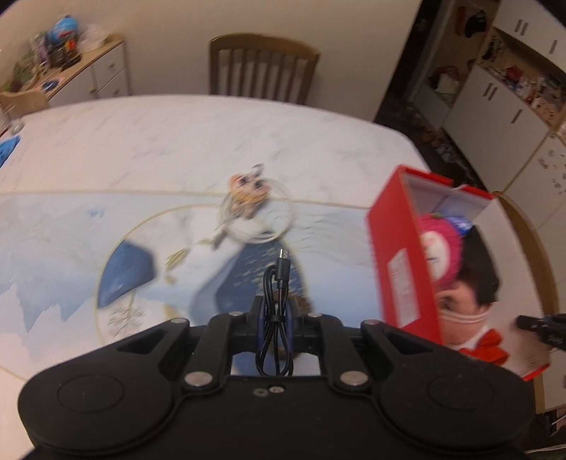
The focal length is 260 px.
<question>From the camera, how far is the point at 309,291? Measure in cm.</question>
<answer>28.9</answer>
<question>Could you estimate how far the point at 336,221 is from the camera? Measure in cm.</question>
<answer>35.1</answer>
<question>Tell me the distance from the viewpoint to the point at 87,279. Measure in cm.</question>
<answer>24.6</answer>
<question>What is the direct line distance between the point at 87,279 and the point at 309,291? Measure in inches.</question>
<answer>10.3</answer>
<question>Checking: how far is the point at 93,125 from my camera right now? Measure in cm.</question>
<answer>40.1</answer>
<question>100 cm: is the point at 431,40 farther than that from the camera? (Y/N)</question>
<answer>Y</answer>
